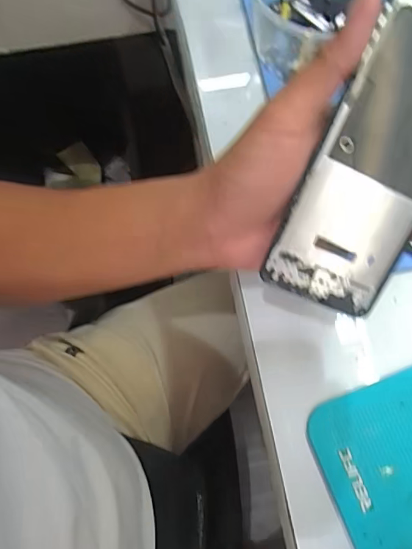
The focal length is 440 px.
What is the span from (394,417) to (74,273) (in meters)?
0.242

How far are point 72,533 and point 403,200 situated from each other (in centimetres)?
28.1

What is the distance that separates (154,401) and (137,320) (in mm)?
96

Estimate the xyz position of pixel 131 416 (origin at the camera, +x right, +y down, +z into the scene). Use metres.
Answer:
(-0.079, 0.157, 0.482)

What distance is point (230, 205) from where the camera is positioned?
244mm

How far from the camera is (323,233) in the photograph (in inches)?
9.64

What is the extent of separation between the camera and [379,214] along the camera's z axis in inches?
9.52

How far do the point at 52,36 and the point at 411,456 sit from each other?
560 millimetres

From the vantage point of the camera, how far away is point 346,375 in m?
0.312

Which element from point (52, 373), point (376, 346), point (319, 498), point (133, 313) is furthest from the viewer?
point (133, 313)

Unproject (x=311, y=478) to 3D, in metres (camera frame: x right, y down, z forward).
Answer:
(0.074, 0.143, 0.290)

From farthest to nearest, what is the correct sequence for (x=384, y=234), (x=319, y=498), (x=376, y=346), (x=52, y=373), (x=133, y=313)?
(x=133, y=313) → (x=52, y=373) → (x=376, y=346) → (x=319, y=498) → (x=384, y=234)

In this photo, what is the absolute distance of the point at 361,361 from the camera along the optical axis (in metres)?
0.315

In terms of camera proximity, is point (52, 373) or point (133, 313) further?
point (133, 313)

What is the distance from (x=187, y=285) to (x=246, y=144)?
0.380 meters

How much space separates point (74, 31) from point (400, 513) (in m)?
0.574

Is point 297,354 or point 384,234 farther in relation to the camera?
point 297,354

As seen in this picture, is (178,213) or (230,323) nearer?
(178,213)

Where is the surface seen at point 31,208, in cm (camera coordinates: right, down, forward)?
(-11.0, -4.0, 30.9)

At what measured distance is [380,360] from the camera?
12.38 inches

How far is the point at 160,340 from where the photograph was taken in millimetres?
528

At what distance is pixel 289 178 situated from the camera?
0.232 m

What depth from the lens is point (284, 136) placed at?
221mm
